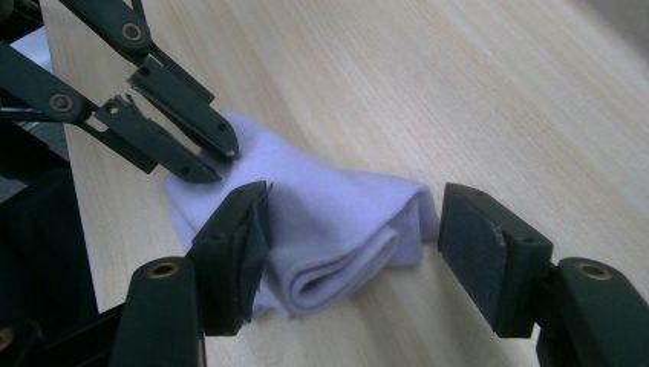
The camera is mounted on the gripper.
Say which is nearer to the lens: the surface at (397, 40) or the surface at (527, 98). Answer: The surface at (527, 98)
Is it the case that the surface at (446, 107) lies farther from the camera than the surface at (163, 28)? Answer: No
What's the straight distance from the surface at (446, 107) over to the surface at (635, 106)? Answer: ~64mm
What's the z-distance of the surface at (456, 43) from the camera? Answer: ~142mm
